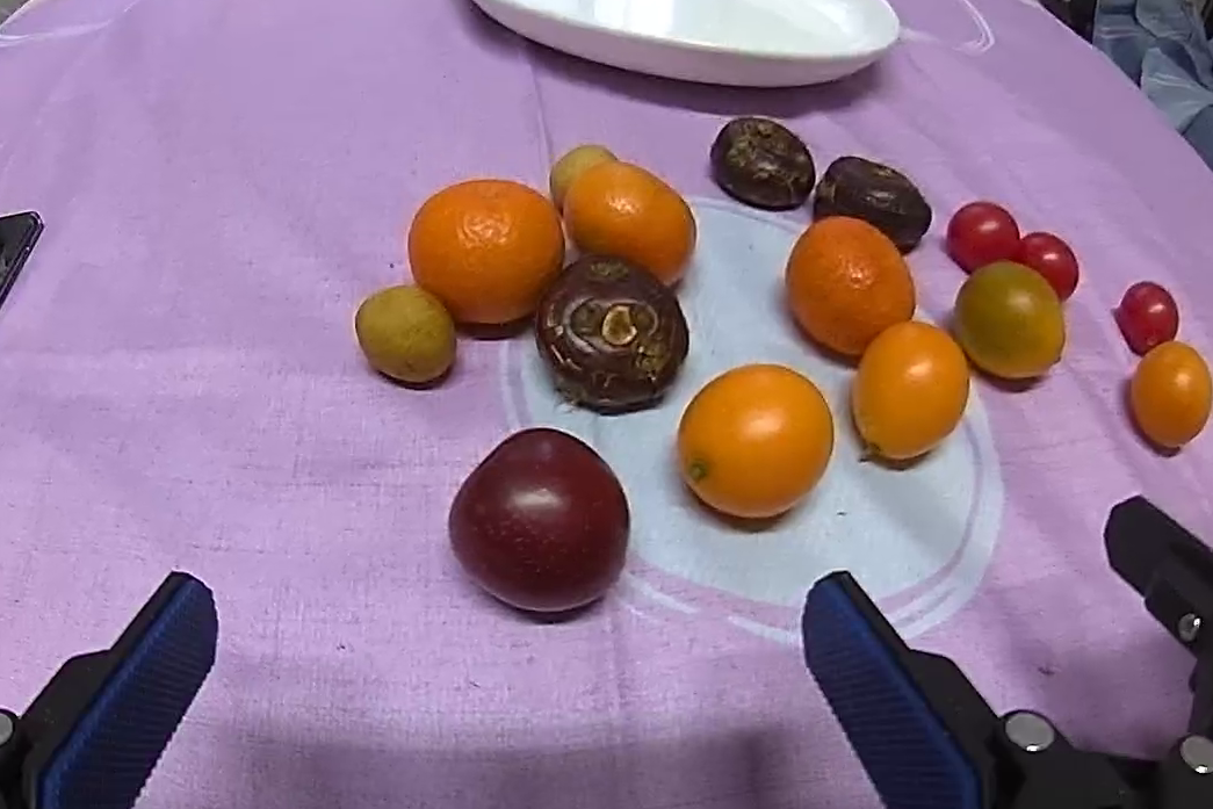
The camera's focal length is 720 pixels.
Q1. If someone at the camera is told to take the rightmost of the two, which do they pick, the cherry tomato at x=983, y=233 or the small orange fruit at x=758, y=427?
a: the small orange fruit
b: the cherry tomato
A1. b: the cherry tomato

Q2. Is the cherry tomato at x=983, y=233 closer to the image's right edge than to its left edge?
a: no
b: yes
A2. b: yes

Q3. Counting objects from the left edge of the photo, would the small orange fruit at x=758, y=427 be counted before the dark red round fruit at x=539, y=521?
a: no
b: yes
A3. a: no

